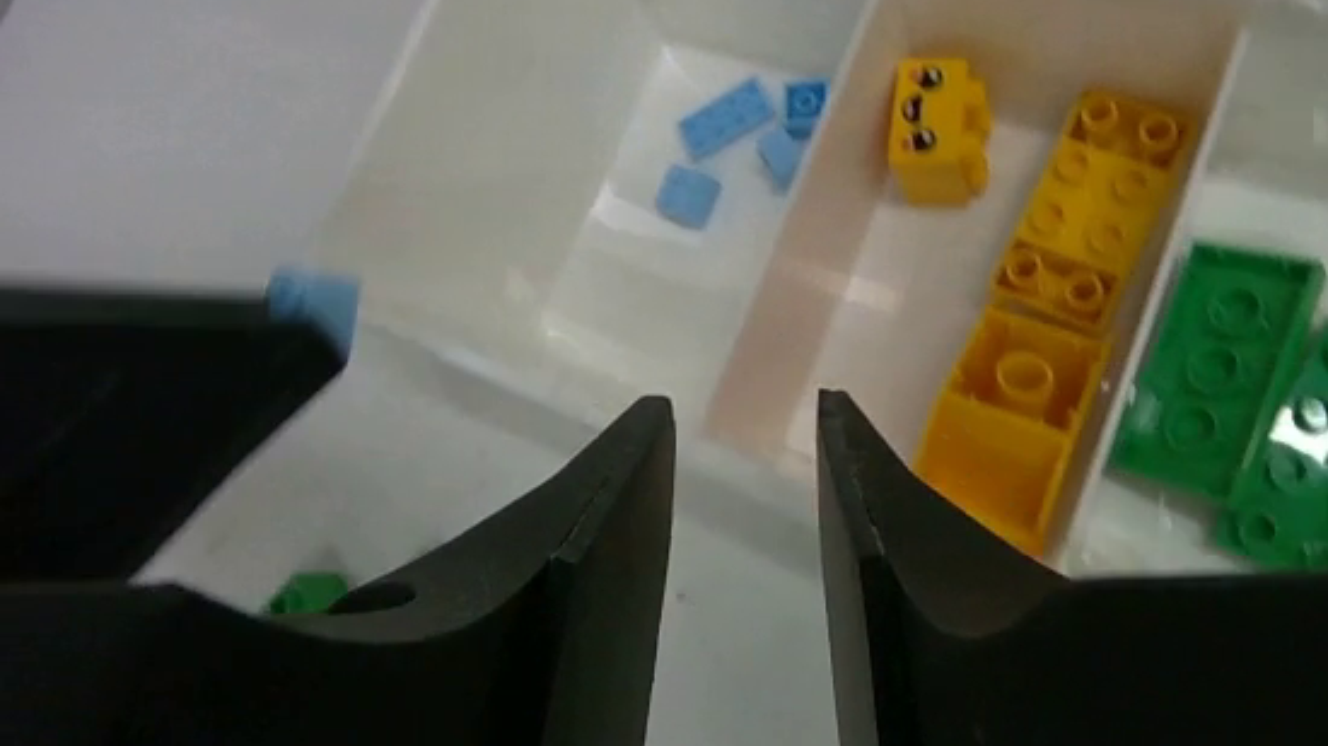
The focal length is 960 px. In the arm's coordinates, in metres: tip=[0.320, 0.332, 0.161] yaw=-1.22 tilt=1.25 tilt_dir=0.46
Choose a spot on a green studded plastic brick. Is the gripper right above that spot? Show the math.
Green studded plastic brick: at (1225, 351)
Where the gripper would land: (911, 517)
Error right in the image ≈ 0.085 m
Error up in the image ≈ 0.034 m
Image right, in the arm's axes = (cos(yaw), sin(yaw)) = (cos(-1.22), sin(-1.22)) = (0.344, -0.939)
Image up, in the arm's axes = (-sin(yaw), cos(yaw)) = (0.939, 0.344)
Move = error right · image right + error up · image up = 0.085 · (0.344, -0.939) + 0.034 · (0.939, 0.344) = (0.061, -0.068) m
Target = tip + move = (0.320, 0.332) + (0.061, -0.068) = (0.381, 0.264) m
Length of the move = √(0.061² + (-0.068)²) = 0.091 m
Lined up (within 0.02 m)? 0.091 ≥ 0.02, so no
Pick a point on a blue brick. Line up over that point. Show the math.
Blue brick: at (742, 109)
Where the gripper would land: (911, 517)
Error right in the image ≈ -0.045 m
Error up in the image ≈ 0.133 m
Image right, in the arm's axes = (cos(yaw), sin(yaw)) = (cos(-1.22), sin(-1.22)) = (0.344, -0.939)
Image up, in the arm's axes = (-sin(yaw), cos(yaw)) = (0.939, 0.344)
Move = error right · image right + error up · image up = -0.045 · (0.344, -0.939) + 0.133 · (0.939, 0.344) = (0.109, 0.088) m
Target = tip + move = (0.320, 0.332) + (0.109, 0.088) = (0.429, 0.420) m
Length of the move = √(0.109² + 0.088²) = 0.140 m
Lined up already (within 0.02 m)? 0.140 ≥ 0.02, so no
